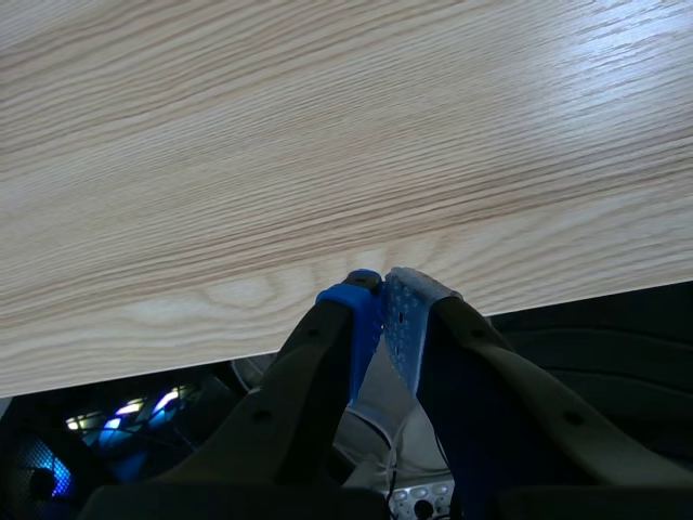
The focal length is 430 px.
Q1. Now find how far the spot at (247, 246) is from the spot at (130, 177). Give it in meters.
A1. Best guess: 0.079 meters.

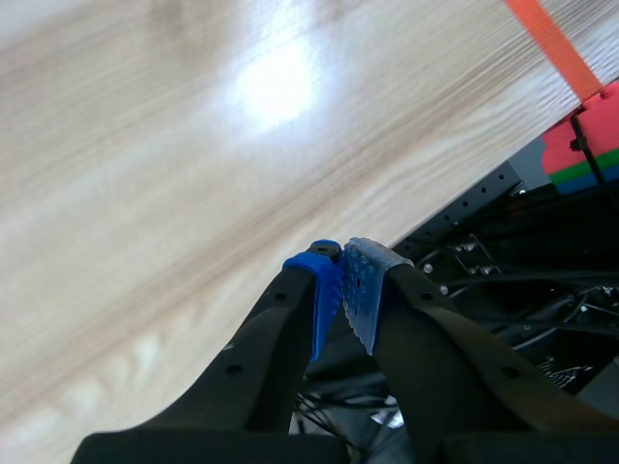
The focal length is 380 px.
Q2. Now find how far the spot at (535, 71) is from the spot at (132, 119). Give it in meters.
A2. Best guess: 0.238 meters.

